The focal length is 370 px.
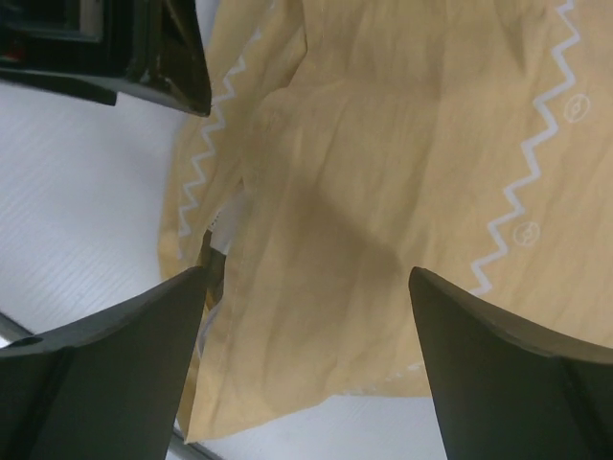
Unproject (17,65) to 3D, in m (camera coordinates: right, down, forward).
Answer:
(-0.067, -0.039, 0.086)

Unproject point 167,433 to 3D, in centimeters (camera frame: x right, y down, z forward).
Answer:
(-4.3, 6.0, 11.3)

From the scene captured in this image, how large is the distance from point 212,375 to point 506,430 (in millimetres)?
145

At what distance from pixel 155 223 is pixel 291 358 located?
0.146 metres

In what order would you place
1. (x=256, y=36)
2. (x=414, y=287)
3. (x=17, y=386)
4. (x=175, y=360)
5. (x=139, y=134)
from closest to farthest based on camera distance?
(x=17, y=386)
(x=175, y=360)
(x=414, y=287)
(x=256, y=36)
(x=139, y=134)

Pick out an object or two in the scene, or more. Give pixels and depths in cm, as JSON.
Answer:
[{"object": "fabric", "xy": [326, 191], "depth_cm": 15.2}]

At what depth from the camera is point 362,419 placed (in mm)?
361

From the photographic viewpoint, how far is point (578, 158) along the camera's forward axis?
0.146 m

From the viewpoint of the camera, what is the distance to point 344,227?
0.512 feet

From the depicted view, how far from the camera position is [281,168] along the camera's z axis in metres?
0.153

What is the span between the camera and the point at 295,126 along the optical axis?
15.0cm

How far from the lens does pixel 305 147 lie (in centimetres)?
15.0

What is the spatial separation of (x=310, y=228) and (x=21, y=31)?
108 mm

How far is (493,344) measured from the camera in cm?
8.2

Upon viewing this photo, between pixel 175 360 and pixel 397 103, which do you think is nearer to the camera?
pixel 175 360

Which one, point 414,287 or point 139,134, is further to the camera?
point 139,134

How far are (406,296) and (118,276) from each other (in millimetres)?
200

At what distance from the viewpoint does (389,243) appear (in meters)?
0.154
